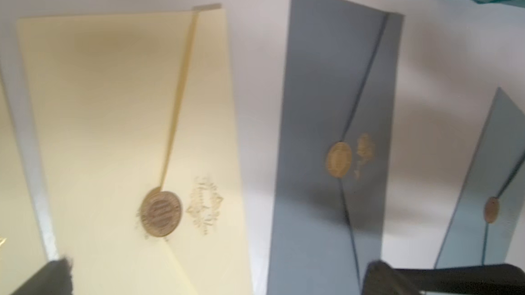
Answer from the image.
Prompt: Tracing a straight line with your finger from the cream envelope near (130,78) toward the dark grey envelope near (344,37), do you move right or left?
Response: right

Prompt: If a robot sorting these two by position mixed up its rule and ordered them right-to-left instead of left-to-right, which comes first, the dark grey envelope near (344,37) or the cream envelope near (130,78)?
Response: the dark grey envelope

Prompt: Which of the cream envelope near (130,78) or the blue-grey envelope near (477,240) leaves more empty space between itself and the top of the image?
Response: the blue-grey envelope

